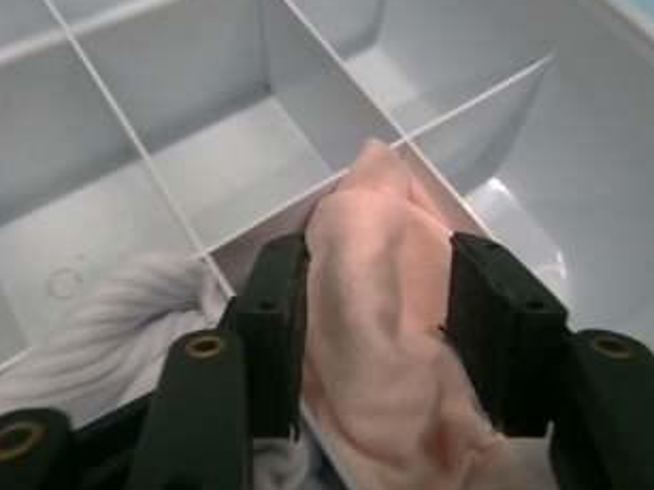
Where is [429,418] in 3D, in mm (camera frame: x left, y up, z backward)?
(-22, -37, -97)

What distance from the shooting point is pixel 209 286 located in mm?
107

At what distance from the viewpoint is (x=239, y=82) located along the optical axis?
18.3 cm

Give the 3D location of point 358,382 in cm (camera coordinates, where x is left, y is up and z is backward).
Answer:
(-0.7, -3.0, -10.1)

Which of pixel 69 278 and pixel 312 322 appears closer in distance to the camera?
pixel 312 322

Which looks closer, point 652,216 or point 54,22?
point 652,216

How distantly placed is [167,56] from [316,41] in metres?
0.05

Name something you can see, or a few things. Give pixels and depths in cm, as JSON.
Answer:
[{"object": "white ribbed cloth", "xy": [118, 318], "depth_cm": 9.5}, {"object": "pink cloth", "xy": [380, 331], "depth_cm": 10.4}]

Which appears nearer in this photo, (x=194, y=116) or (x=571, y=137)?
(x=571, y=137)

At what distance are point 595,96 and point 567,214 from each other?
0.04 metres

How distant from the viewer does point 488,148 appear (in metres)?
0.17

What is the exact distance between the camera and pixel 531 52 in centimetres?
14.8

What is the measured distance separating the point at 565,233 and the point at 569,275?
16 mm

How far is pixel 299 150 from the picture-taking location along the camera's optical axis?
18.5cm

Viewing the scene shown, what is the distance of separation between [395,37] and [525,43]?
0.07 meters

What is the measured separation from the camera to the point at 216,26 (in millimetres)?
157

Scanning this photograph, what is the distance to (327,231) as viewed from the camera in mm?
114

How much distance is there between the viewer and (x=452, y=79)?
0.597 ft
